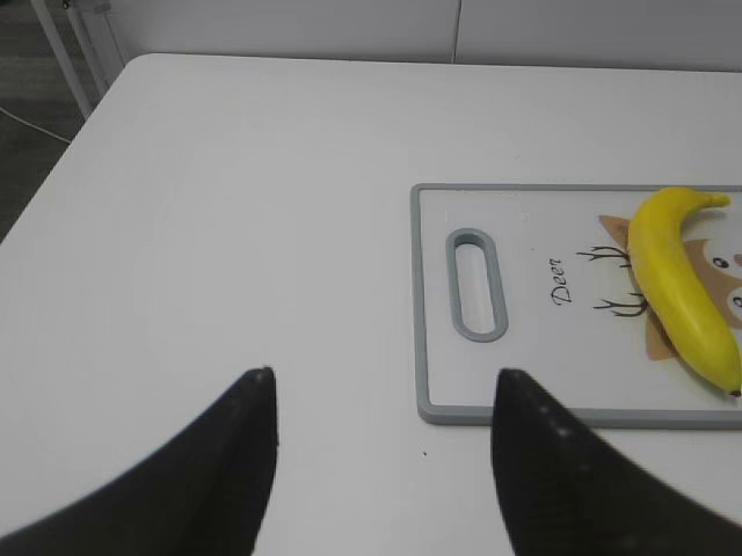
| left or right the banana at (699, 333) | Right. |
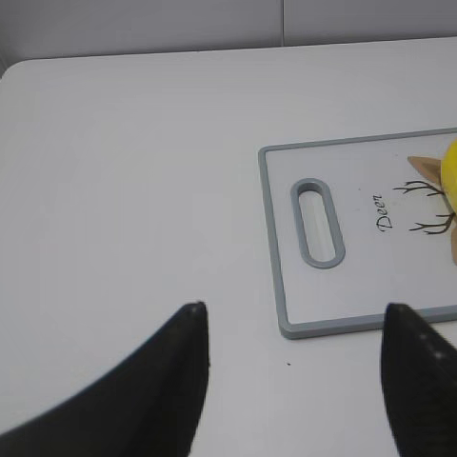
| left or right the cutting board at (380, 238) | Right. |
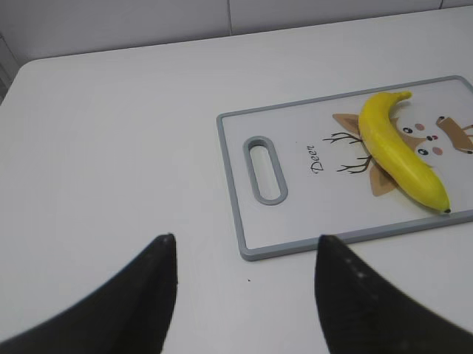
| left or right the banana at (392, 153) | Right. |
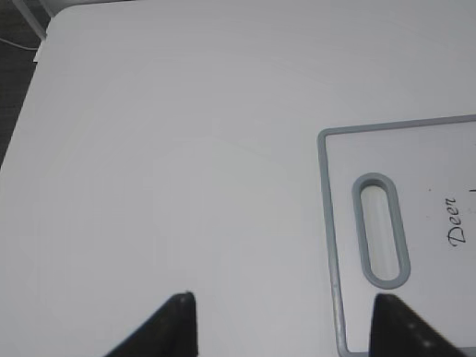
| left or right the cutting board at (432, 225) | Right. |
